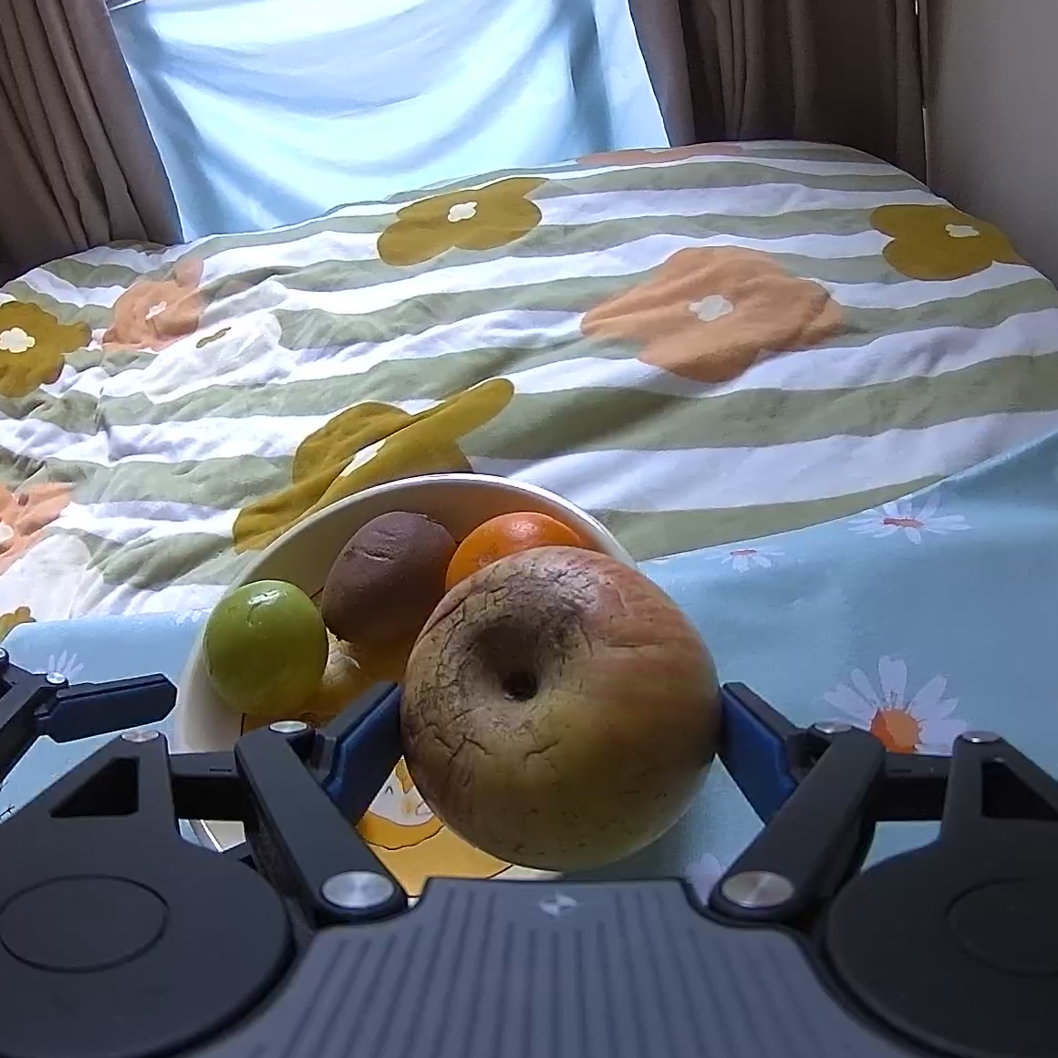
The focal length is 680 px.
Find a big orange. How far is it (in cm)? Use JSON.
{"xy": [499, 536], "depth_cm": 25.2}
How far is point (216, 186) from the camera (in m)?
1.279
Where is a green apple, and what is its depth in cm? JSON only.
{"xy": [265, 644], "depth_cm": 24.1}
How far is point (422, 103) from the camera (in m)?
1.194
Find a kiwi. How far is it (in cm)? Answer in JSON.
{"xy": [388, 577], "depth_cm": 26.5}
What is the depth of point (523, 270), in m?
0.828
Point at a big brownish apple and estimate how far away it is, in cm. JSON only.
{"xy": [559, 701], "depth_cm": 10.9}
